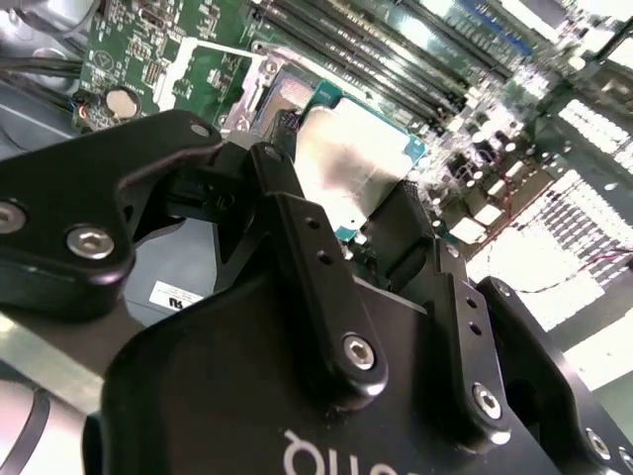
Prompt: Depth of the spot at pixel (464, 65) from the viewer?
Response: The spot at pixel (464, 65) sits about 254 mm away.

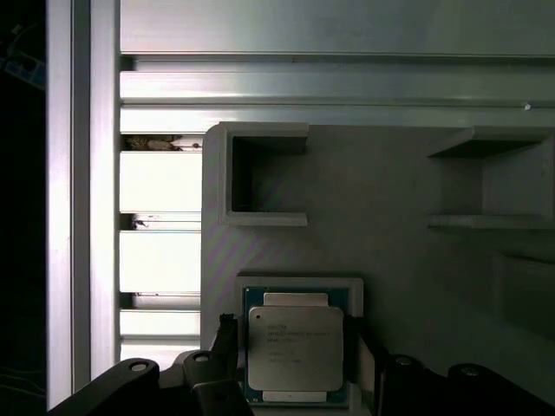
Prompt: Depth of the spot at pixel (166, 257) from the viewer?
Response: The spot at pixel (166, 257) sits about 172 mm away.

